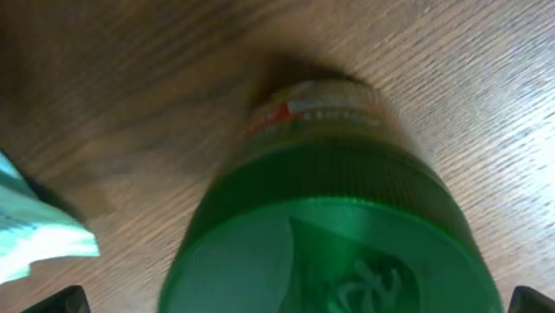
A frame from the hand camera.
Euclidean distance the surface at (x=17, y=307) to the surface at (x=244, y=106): 15 cm
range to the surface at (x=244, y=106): 15 cm
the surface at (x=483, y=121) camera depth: 14 cm
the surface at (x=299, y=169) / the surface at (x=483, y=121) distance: 10 cm
